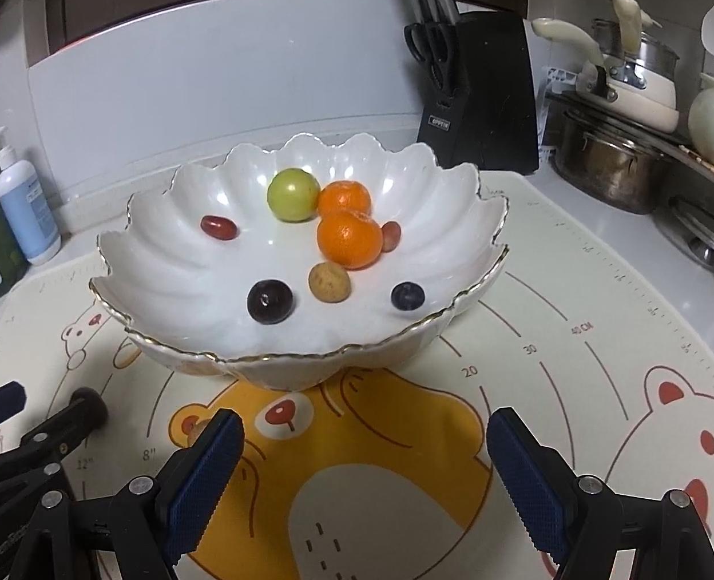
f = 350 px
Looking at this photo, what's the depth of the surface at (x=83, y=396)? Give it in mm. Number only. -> 158
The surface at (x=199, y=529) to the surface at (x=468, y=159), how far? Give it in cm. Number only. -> 43.8
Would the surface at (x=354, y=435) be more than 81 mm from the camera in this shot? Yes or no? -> Yes
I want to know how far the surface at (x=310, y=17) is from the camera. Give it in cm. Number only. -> 33.5
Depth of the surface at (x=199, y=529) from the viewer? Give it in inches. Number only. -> 2.8
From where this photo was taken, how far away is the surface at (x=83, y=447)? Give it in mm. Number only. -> 153
